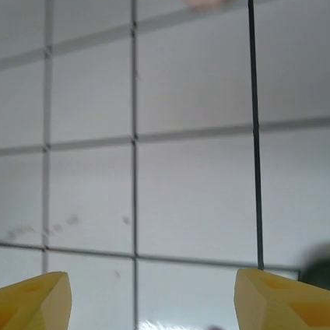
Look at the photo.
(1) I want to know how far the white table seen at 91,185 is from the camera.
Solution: 27.8 centimeters
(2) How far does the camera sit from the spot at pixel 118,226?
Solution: 26.4 centimeters
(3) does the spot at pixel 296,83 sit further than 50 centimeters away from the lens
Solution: No
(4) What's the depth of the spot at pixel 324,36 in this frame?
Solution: 21.9 centimeters
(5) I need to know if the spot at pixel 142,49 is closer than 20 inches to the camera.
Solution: Yes
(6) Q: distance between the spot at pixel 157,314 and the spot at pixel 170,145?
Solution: 13.7 centimeters
